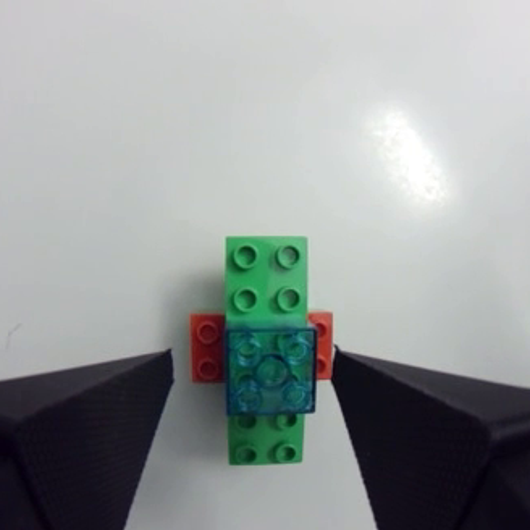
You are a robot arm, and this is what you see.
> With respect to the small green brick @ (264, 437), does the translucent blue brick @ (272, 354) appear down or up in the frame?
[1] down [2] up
2
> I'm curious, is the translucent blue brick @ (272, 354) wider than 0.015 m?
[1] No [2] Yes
2
